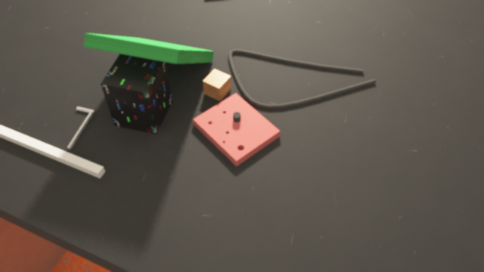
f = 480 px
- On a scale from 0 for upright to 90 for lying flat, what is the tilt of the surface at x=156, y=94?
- 0°.
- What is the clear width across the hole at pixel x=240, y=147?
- 1.0 centimeters.
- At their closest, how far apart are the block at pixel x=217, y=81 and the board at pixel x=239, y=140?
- 1.1 centimeters.
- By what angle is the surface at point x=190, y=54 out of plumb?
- 0°.
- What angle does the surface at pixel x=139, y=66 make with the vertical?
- 90°.
